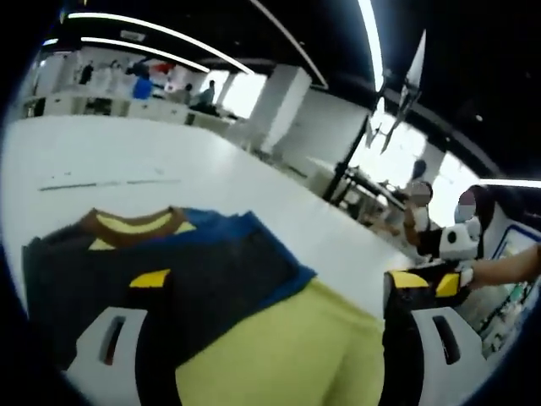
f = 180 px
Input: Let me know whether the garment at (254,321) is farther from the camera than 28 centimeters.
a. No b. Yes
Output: a
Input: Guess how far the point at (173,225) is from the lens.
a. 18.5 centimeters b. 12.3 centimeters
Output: a
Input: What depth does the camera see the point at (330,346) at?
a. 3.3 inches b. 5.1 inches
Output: b
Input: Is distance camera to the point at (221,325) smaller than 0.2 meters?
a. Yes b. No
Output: a
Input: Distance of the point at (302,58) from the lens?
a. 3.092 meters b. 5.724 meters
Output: a
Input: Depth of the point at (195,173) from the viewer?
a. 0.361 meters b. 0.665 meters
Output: a
